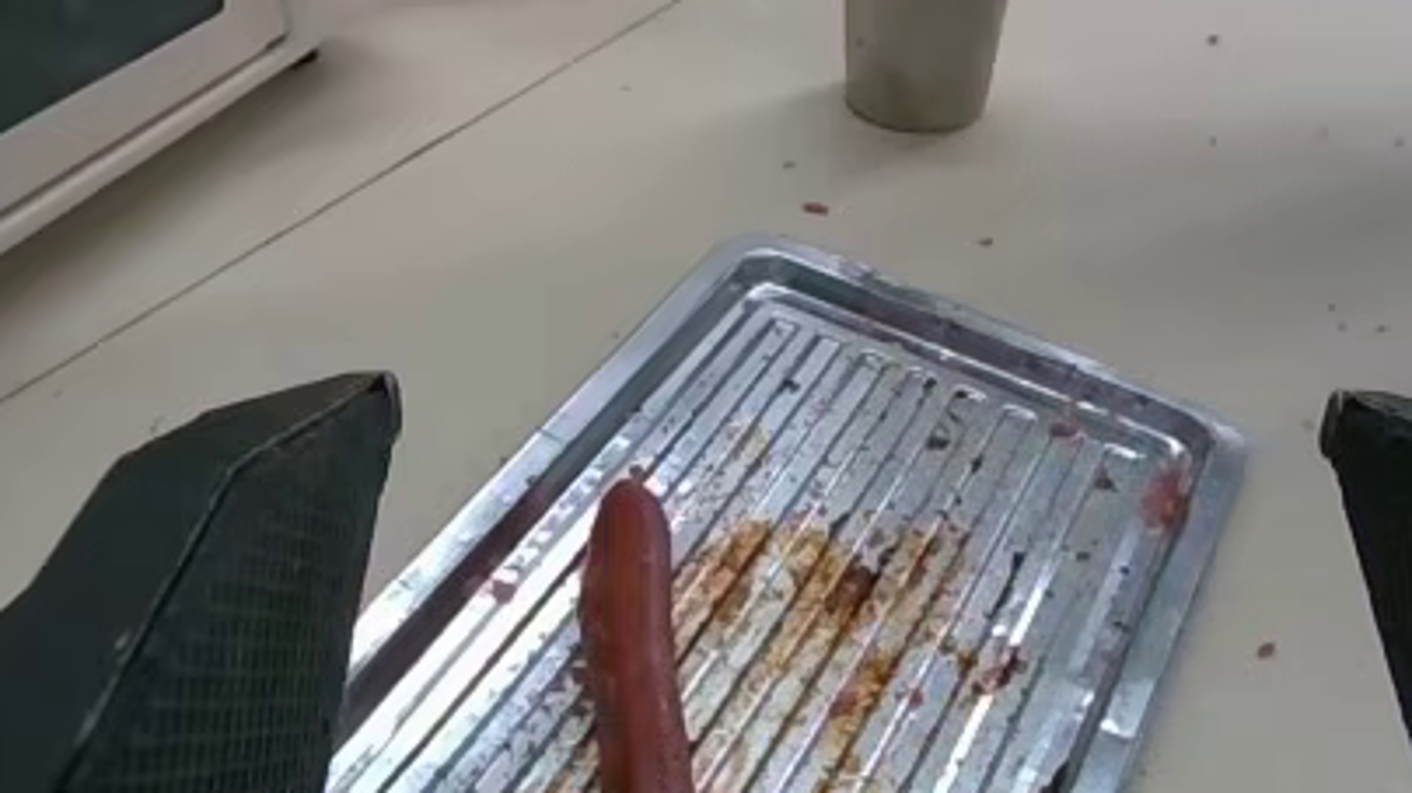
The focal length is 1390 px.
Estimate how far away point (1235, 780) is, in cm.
25.7
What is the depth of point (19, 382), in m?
0.344
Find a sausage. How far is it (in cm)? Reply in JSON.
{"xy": [634, 693], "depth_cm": 25.5}
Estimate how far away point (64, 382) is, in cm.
34.7
